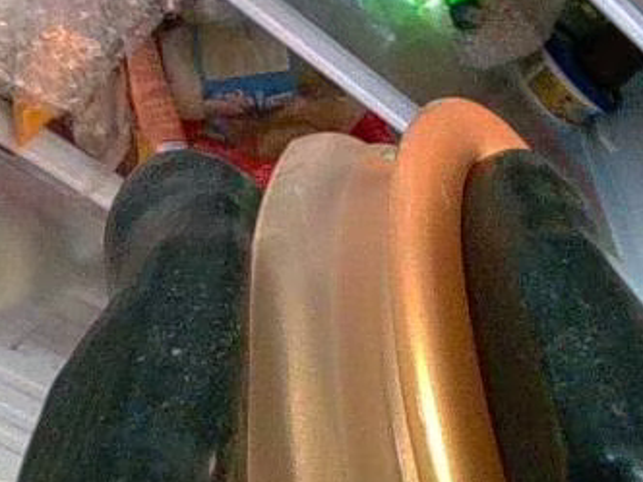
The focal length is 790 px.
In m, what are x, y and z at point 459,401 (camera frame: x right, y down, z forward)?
(0.012, 0.014, 0.070)

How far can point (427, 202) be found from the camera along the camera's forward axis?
8.4 cm

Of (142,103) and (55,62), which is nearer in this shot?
(55,62)

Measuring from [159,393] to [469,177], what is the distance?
0.047m

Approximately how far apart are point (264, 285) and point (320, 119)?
46.9cm

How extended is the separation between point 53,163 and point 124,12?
0.631ft

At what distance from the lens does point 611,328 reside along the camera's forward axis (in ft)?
0.213

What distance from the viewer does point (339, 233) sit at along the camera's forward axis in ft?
0.291

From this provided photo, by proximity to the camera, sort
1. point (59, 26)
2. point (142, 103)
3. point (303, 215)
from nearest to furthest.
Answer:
point (303, 215) < point (59, 26) < point (142, 103)

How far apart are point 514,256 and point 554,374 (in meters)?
0.013

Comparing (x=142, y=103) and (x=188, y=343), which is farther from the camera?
(x=142, y=103)

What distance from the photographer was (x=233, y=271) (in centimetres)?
7.4

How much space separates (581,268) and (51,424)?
4.7cm

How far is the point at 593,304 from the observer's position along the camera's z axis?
2.62 inches

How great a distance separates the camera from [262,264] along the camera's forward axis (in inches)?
3.38

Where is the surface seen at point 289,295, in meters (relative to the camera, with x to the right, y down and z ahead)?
(-0.003, 0.005, 0.082)

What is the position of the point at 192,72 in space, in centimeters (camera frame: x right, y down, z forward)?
(-8.6, -11.3, 51.5)

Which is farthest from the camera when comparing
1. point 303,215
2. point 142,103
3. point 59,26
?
point 142,103

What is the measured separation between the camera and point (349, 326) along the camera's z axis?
79 mm

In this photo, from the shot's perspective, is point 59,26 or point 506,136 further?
point 59,26

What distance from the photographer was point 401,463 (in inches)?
2.68

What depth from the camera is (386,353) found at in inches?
2.92
